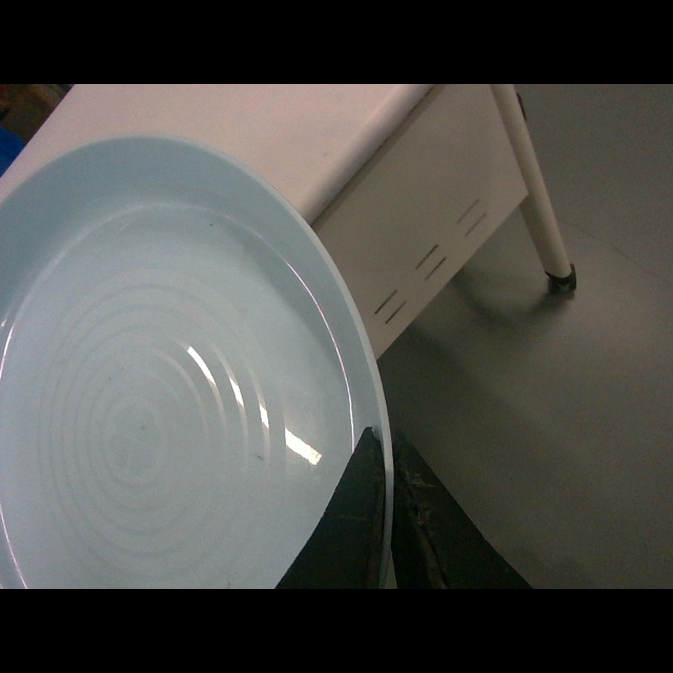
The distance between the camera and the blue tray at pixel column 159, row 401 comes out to 5.1 inches.
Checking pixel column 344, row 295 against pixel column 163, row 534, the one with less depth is pixel column 344, row 295.
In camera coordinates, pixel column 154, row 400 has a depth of 5.1 inches.
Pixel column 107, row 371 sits 5.5 inches from the camera.
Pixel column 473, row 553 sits 2.5 inches from the camera.
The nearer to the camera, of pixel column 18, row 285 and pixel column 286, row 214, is pixel column 286, row 214.
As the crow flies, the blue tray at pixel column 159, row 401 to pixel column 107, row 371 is 1.0 inches.
